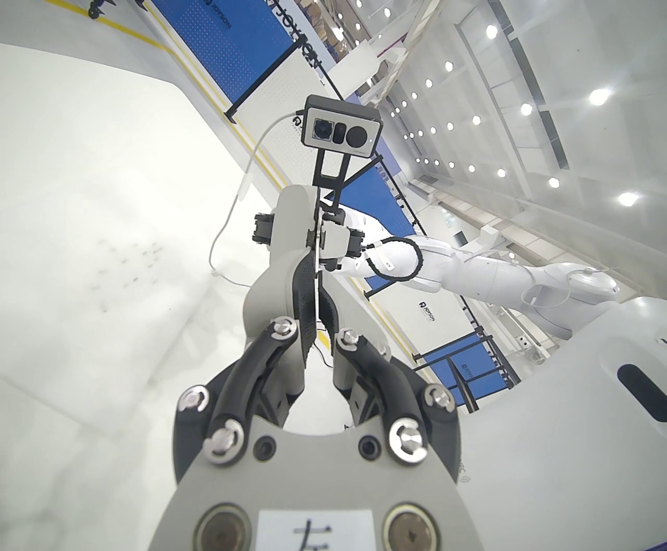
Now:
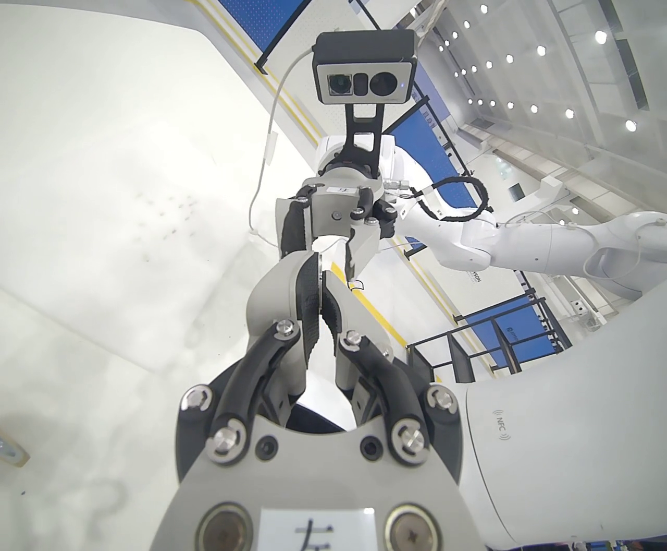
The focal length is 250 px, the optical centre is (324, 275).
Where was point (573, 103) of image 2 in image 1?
[504, 164]
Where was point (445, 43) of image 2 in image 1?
[396, 110]
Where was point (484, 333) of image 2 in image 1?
[442, 371]
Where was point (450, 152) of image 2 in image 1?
[401, 203]
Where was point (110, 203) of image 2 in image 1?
[70, 249]
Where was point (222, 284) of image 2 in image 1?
[183, 333]
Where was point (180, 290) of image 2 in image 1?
[138, 341]
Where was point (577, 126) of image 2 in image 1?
[508, 183]
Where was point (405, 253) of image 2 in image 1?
[365, 294]
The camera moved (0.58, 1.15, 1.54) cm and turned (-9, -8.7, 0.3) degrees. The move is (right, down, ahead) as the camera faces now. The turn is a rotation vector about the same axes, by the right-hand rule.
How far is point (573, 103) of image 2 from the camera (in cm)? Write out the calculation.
Match in image 1: (504, 164)
Lens distortion: too large to triangulate
Depth ≈ 426.4 cm
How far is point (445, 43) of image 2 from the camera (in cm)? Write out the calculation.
Match in image 1: (396, 110)
Lens distortion: too large to triangulate
Depth ≈ 575.2 cm
